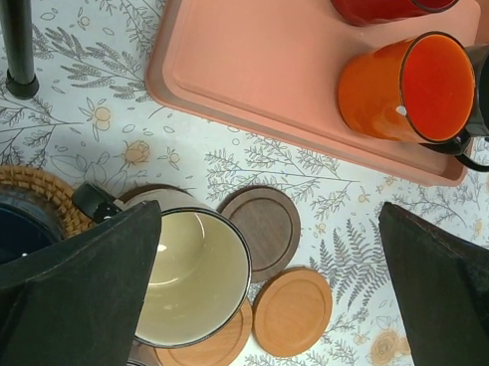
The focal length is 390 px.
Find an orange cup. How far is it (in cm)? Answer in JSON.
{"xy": [422, 106], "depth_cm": 34.4}
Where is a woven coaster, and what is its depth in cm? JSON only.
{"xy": [35, 180], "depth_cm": 27.1}
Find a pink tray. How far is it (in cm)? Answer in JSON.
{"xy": [254, 44], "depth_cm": 32.6}
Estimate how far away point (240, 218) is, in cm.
34.6
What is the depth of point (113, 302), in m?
0.107
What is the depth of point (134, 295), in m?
0.123
